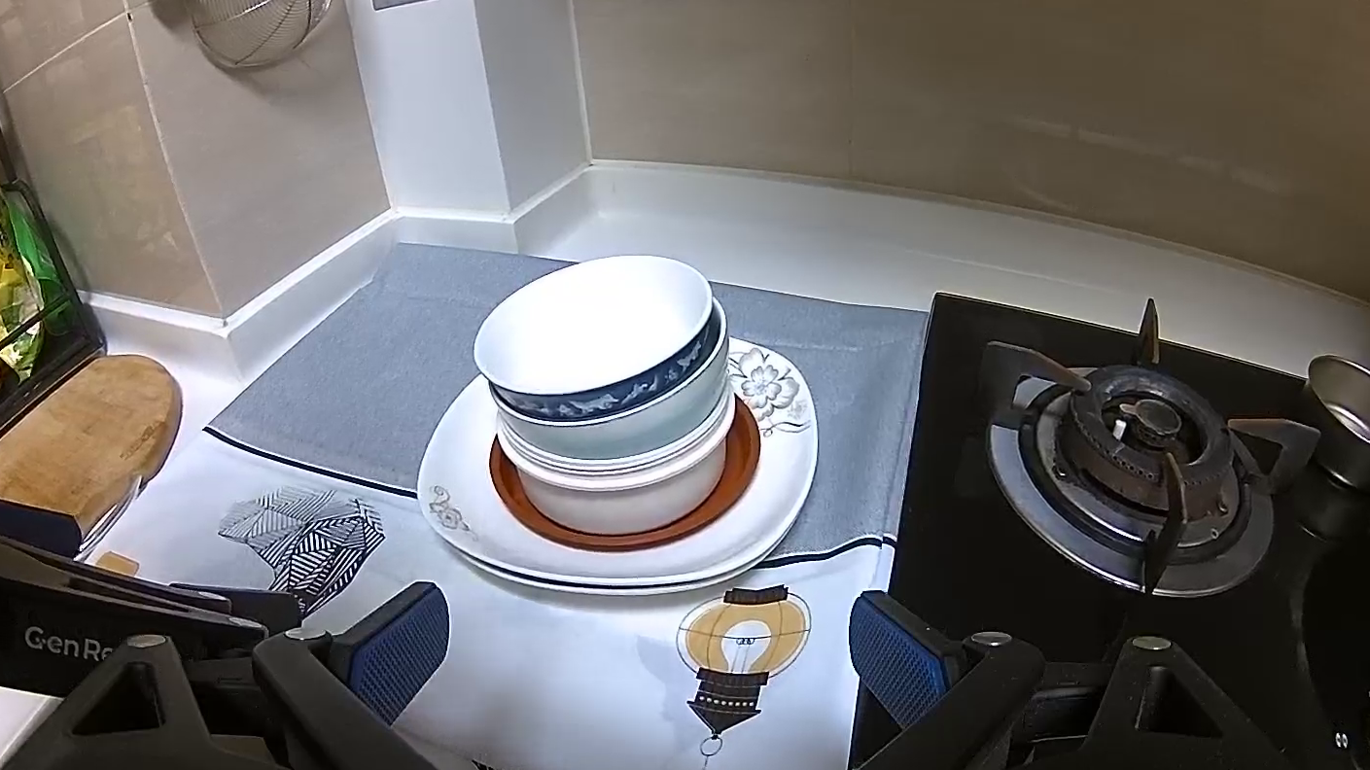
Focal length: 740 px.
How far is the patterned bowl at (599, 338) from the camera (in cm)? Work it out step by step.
Real span ≈ 11.4 cm
Edge pixels: (481, 373), (714, 306)
Apparent span = sqrt((714 - 481)^2 + (373 - 306)^2) = 242 px
Depth = focal length * real span / apparent span = 740 * 11.4 / 242 = 34.9 cm
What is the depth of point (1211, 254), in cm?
50.1
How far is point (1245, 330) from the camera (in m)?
0.489
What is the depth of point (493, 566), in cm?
36.4
